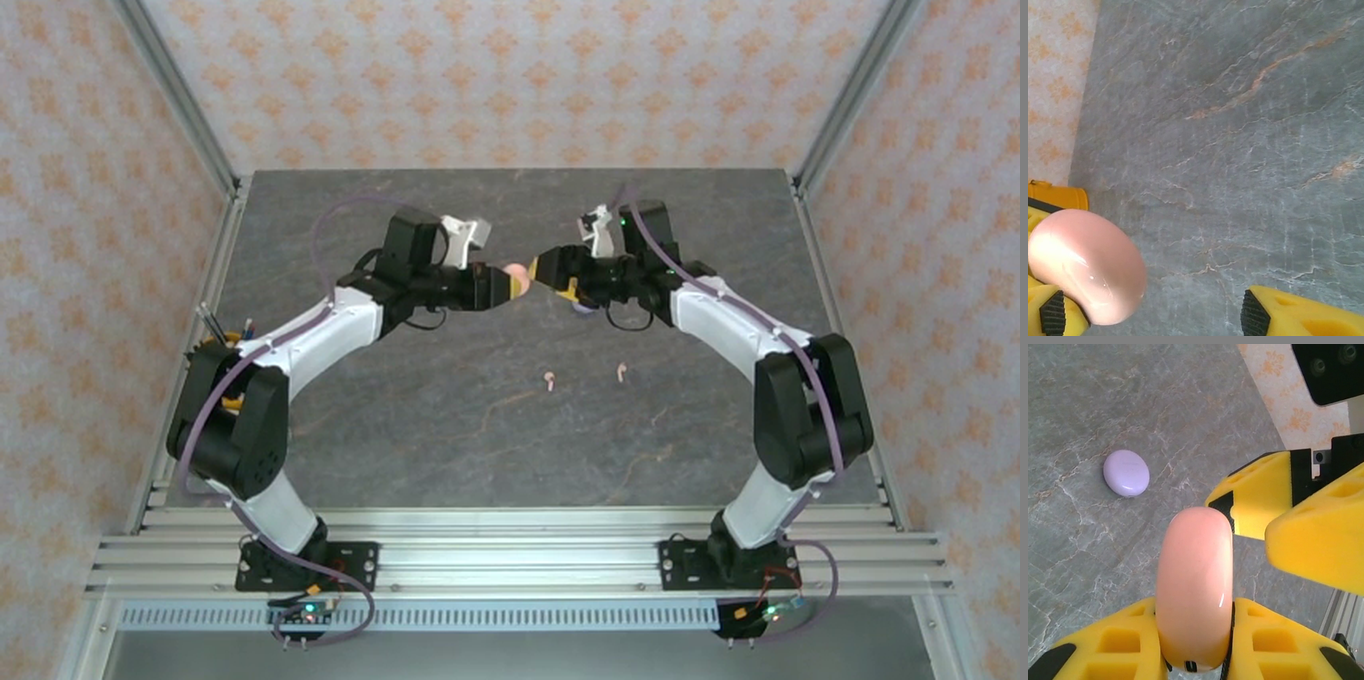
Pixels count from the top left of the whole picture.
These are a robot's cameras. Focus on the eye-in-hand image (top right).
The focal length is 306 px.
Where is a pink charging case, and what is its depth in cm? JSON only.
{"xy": [1087, 266], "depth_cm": 10.1}
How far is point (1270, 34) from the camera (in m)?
0.271
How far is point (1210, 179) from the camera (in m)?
0.314
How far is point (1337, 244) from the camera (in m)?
0.207
